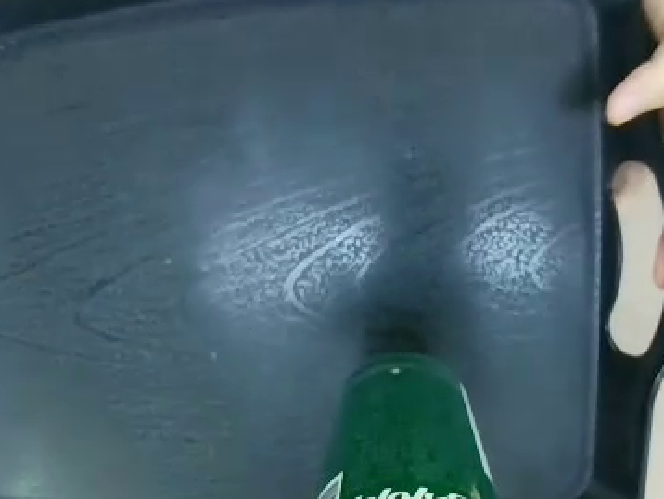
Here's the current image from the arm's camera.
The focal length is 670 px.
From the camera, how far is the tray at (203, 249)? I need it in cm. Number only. 30.6
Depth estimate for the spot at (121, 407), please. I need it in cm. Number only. 32.2
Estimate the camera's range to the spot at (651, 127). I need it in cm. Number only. 25.1
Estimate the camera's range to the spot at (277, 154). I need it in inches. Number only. 11.7
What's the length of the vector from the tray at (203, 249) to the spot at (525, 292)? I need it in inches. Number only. 5.8
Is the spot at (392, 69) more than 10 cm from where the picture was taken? Yes
